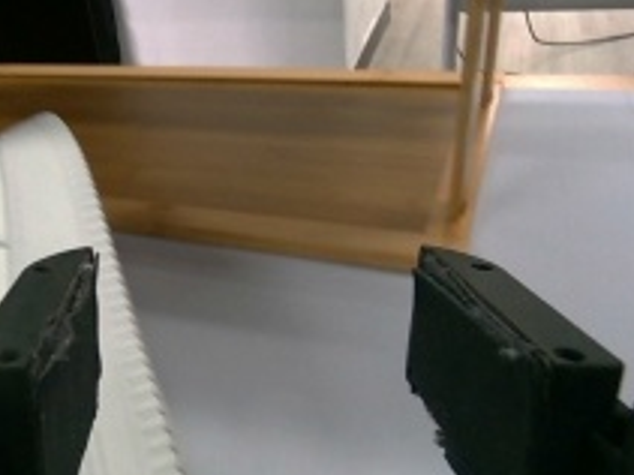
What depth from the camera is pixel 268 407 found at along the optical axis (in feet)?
0.842

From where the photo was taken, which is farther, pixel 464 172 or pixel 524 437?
pixel 464 172

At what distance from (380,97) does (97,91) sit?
0.230 m

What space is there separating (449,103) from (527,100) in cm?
5.0

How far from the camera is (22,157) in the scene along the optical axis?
0.218 metres

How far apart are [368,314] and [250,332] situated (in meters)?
0.053

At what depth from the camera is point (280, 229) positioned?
341 mm

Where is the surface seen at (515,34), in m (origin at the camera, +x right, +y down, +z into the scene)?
(0.623, -0.653, 2.271)

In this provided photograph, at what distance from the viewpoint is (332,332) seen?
29.1 centimetres

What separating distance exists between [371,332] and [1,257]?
0.534 feet

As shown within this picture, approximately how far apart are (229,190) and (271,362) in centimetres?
13.8

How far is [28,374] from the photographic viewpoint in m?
0.065

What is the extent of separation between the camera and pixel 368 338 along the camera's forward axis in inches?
11.31

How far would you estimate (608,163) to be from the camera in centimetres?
39.5

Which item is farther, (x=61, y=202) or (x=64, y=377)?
(x=61, y=202)

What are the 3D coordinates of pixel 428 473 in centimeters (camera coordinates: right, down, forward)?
(3.7, 8.2, 23.3)

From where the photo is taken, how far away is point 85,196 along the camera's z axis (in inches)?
7.93

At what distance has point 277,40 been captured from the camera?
1.909 m

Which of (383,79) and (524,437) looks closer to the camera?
(524,437)

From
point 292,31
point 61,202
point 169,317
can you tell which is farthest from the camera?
point 292,31

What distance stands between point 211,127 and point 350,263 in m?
0.177

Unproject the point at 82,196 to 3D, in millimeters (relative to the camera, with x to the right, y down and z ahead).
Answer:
(-75, -13, 201)

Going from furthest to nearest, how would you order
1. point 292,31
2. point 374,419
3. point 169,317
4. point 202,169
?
point 292,31
point 202,169
point 169,317
point 374,419
